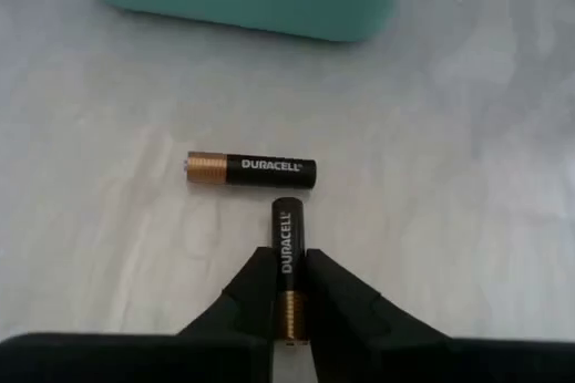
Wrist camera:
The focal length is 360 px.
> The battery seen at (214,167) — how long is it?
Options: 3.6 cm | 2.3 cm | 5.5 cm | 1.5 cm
3.6 cm
